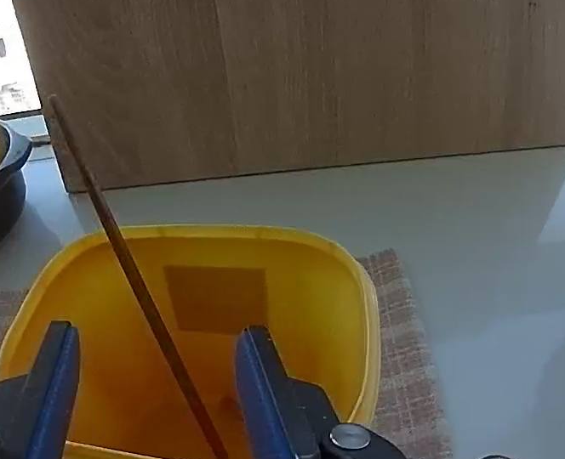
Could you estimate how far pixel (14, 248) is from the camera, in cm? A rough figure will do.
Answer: 43 centimetres
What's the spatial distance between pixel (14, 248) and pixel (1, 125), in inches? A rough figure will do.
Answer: 5 inches
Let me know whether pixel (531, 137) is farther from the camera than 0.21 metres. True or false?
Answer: true
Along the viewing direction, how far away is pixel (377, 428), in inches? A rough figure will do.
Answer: 12 inches
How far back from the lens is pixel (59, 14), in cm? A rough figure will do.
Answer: 38 centimetres
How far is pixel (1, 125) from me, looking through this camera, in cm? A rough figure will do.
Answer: 43 centimetres
